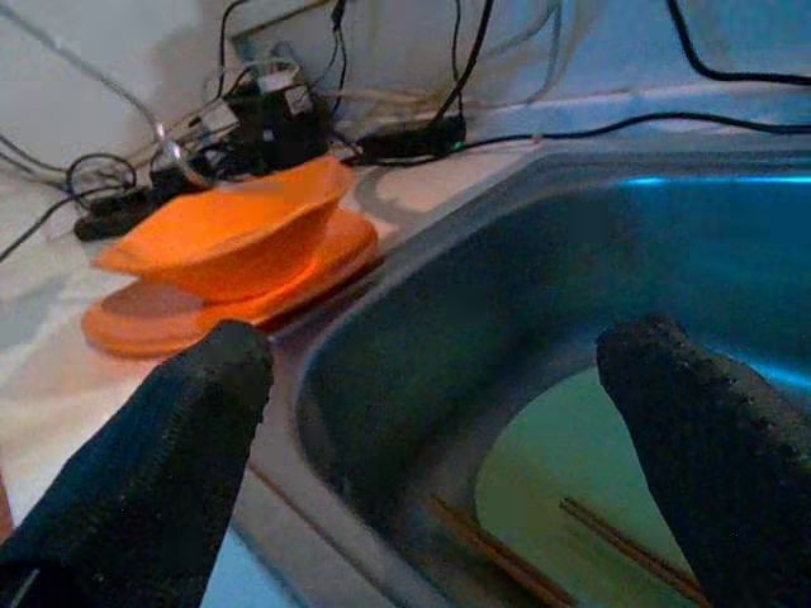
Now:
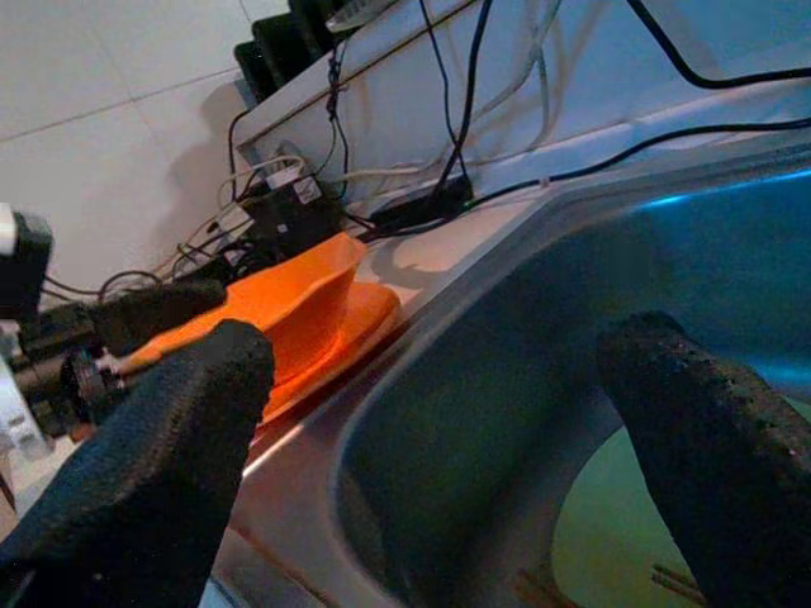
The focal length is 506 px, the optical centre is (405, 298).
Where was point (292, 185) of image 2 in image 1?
[283, 92]
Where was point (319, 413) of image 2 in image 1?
[291, 330]
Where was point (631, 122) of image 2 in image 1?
[632, 93]
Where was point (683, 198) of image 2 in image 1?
[660, 181]
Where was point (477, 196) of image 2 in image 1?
[468, 140]
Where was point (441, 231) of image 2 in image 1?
[428, 168]
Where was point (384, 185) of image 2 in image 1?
[378, 109]
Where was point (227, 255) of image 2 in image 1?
[207, 154]
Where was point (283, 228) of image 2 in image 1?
[269, 136]
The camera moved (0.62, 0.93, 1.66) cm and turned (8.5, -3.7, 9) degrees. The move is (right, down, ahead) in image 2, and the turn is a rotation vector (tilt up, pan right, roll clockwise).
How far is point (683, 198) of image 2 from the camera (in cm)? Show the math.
Same point in image 1: (660, 181)
Lens distortion: small
Without the rotation = (660, 181) rotated by (-8.5, 3.7, -9) degrees = (678, 214)
Parallax in y = 214 − 198 = 16 px
Pixels from centre = 214 − 298 = -84 px
Depth = (focal length × move down − pixels from centre × move ahead) / parallax = (506 × 0.93 − (-84) × 1.66) / 16 = (470.58 − (-139.44)) / 16 = 610.02 / 16 = 38.1 cm
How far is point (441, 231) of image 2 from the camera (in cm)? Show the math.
Same point in image 1: (428, 168)
Lens distortion: small
Without the rotation = (428, 168) rotated by (-8.5, 3.7, -9) degrees = (445, 241)
Parallax in y = 241 − 231 = 10 px
Pixels from centre = 241 − 298 = -57 px
Depth = (focal length × move down − pixels from centre × move ahead) / parallax = (506 × 0.93 − (-57) × 1.66) / 10 = (470.58 − (-94.62)) / 10 = 565.2 / 10 = 56.5 cm
